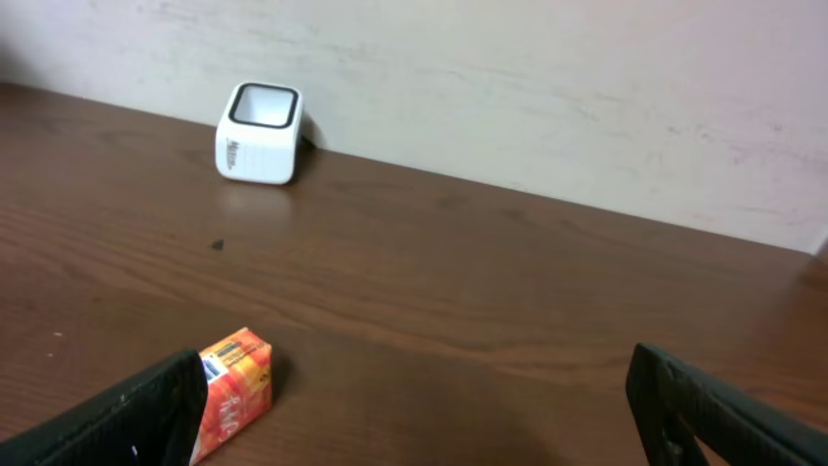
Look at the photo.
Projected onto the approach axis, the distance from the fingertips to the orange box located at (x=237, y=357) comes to 101 millimetres.
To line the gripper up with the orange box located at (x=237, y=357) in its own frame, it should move 92 millimetres left and 82 millimetres down.
